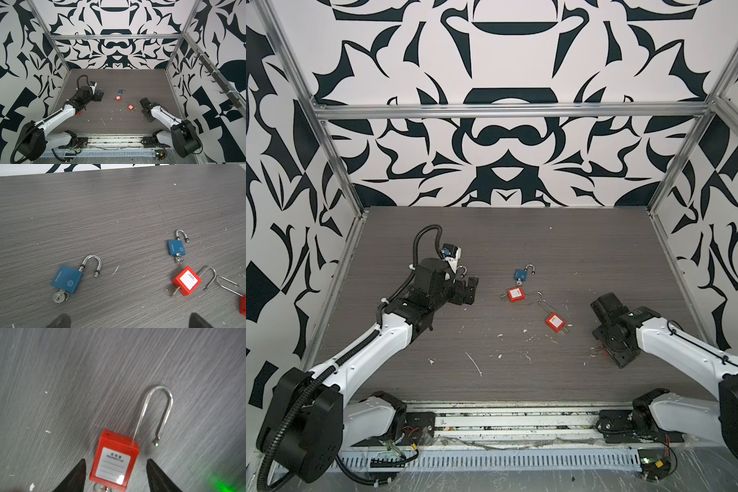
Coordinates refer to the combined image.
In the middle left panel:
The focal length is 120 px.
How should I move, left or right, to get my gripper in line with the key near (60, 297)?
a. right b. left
b. left
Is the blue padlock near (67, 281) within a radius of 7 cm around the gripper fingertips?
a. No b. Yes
a. No
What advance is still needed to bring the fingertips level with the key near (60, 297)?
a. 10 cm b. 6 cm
a. 10 cm
